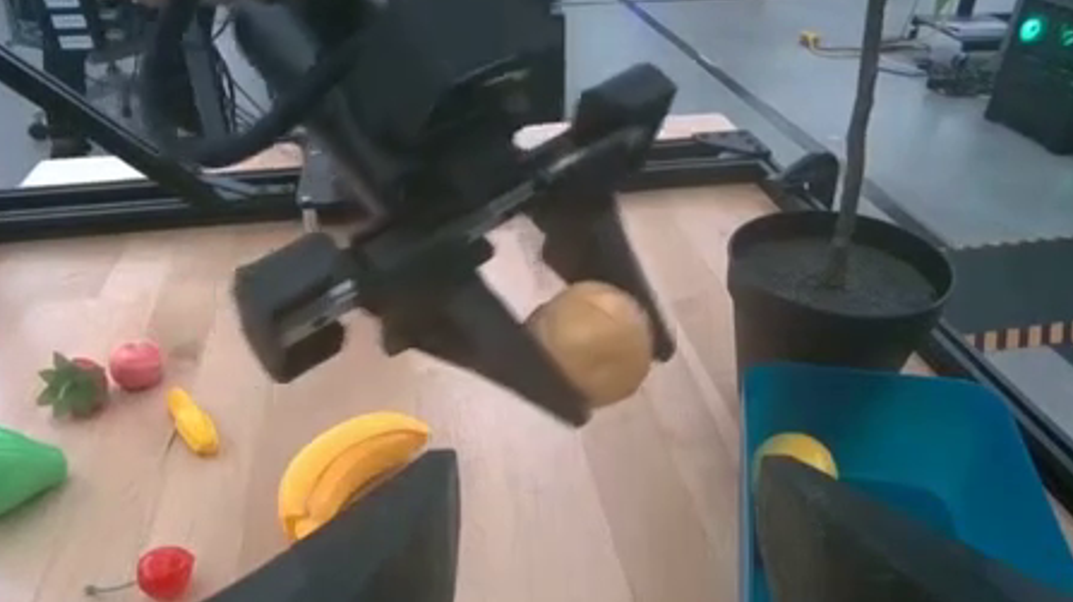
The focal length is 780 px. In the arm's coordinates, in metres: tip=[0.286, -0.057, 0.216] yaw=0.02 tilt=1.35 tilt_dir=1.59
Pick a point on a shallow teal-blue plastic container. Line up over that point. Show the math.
Shallow teal-blue plastic container: at (918, 435)
Going straight down, the gripper lands: below the picture
Gap right in the picture ≈ 0.191 m
Gap up in the picture ≈ 0.247 m
Picture right, in the arm's axes = (cos(yaw), sin(yaw)) = (cos(0.02), sin(0.02)) = (1.000, 0.020)
Picture up, in the arm's axes = (-sin(yaw), cos(yaw)) = (-0.020, 1.000)
Move = gap right * picture right + gap up * picture up = 0.191 * (1.000, 0.020) + 0.247 * (-0.020, 1.000) = (0.186, 0.251) m
New position = tip + move = (0.286, -0.057) + (0.186, 0.251) = (0.472, 0.194) m
Distance to move = sqrt(0.186^2 + 0.251^2) = 0.312 m
Lined up to begin with (within 0.02 m)? 0.312 >= 0.02, so no
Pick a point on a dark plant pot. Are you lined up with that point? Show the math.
Dark plant pot: at (860, 327)
Going straight down, the gripper lands: below the picture
Gap right in the picture ≈ 0.150 m
Gap up in the picture ≈ 0.256 m
Picture right, in the arm's axes = (cos(yaw), sin(yaw)) = (cos(0.02), sin(0.02)) = (1.000, 0.020)
Picture up, in the arm's axes = (-sin(yaw), cos(yaw)) = (-0.020, 1.000)
Move = gap right * picture right + gap up * picture up = 0.150 * (1.000, 0.020) + 0.256 * (-0.020, 1.000) = (0.145, 0.259) m
New position = tip + move = (0.286, -0.057) + (0.145, 0.259) = (0.431, 0.202) m
Distance to move = sqrt(0.145^2 + 0.259^2) = 0.297 m
Lined up (within 0.02 m)? 0.297 >= 0.02, so no
